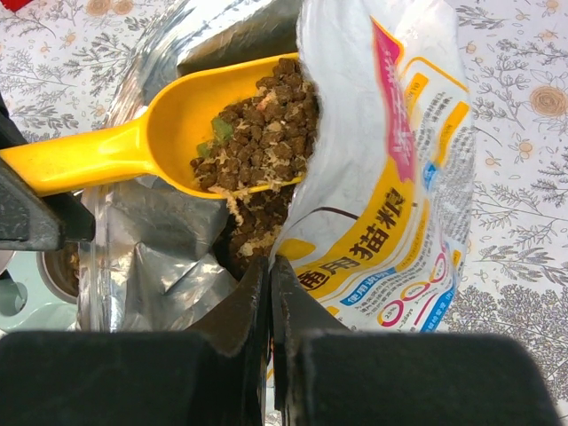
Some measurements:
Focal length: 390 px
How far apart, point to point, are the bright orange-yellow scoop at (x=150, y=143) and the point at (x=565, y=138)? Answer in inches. 17.8 in
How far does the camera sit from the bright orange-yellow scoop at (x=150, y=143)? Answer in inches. 6.4 in
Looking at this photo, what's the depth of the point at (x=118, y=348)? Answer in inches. 1.3 in
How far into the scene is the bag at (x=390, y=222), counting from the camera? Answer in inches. 6.3 in
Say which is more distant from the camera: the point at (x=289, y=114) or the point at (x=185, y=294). the point at (x=185, y=294)
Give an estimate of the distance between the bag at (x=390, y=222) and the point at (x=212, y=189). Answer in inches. 3.2 in
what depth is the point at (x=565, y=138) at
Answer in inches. 16.7 in
